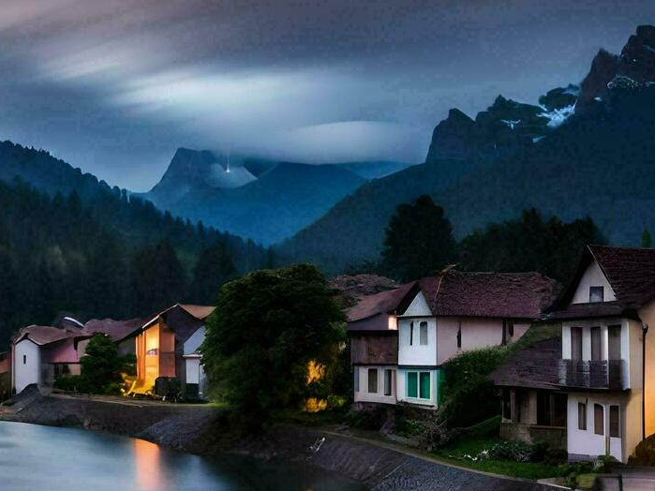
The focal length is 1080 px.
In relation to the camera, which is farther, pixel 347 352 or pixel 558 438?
pixel 347 352

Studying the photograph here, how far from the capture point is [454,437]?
5206 centimetres

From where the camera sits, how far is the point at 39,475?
61.5 metres

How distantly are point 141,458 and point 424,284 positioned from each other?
23.1 meters

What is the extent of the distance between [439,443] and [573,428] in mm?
9242

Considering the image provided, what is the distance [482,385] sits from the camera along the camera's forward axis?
54371mm

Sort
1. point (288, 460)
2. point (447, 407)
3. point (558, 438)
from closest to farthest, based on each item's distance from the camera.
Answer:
point (558, 438) → point (447, 407) → point (288, 460)

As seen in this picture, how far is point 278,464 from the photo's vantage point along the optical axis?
64.8 metres

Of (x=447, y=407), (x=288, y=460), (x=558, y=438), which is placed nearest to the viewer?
(x=558, y=438)

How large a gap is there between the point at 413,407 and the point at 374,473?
23.3 ft

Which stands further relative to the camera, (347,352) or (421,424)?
(347,352)

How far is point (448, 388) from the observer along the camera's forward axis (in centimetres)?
5723

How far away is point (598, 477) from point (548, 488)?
1.82 metres

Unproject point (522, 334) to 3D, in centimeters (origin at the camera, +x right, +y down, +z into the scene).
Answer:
(1097, 506, 6029)

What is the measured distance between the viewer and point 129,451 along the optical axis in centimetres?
7502

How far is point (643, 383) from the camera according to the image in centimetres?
4051

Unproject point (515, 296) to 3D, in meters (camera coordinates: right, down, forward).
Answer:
(10.92, 2.99, 62.20)

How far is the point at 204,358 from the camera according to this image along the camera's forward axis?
71227mm

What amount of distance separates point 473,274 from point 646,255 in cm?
1930

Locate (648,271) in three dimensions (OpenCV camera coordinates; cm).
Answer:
(1272, 104, 4248)

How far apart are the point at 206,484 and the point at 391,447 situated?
34.0ft

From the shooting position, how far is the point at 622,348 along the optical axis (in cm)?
4151

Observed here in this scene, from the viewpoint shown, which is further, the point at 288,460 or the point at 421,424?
the point at 288,460
